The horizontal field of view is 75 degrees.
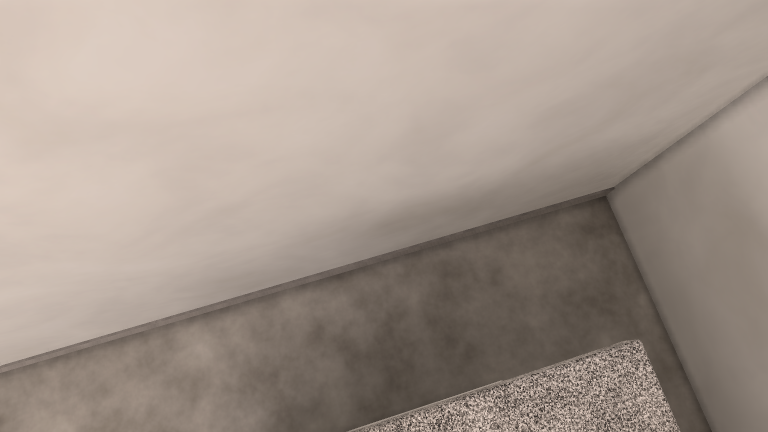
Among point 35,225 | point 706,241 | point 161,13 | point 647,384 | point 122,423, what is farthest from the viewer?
point 122,423

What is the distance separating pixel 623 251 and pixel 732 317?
1.608ft

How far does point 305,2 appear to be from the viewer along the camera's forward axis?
20.66 inches

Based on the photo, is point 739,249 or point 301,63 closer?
point 301,63

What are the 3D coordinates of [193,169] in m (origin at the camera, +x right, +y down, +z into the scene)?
(-0.305, -0.074, 0.800)

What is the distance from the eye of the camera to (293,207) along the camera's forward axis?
1.11m

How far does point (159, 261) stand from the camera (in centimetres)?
118.3

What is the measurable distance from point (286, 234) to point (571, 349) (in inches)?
48.25

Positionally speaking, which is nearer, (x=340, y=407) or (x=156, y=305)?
(x=156, y=305)

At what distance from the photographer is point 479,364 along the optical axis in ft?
6.12

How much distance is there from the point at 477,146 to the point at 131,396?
153.6cm

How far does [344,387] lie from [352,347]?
0.472 ft

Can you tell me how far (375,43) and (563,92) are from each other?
480 mm

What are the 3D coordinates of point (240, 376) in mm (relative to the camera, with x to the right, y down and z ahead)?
(-524, 586, 1823)

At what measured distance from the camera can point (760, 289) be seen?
4.711 feet

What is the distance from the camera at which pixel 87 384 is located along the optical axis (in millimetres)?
1797

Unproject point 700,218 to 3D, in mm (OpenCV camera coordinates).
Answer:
(1007, 8, 1588)

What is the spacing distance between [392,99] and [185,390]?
1.50m

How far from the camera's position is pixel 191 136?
0.70 metres

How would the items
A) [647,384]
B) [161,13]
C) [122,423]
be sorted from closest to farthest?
1. [161,13]
2. [647,384]
3. [122,423]

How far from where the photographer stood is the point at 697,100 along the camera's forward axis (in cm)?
125.4

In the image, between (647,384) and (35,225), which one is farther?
(647,384)

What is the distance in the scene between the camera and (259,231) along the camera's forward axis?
1.20 m
